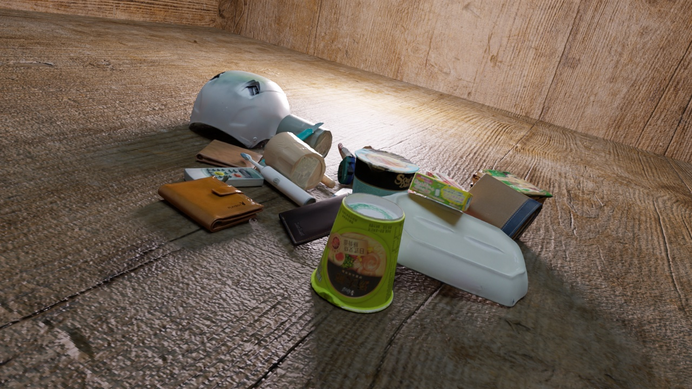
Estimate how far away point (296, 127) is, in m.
1.068
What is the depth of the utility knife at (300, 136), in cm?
104.4
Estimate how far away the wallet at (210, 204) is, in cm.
78.0
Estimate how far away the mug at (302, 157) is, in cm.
97.2
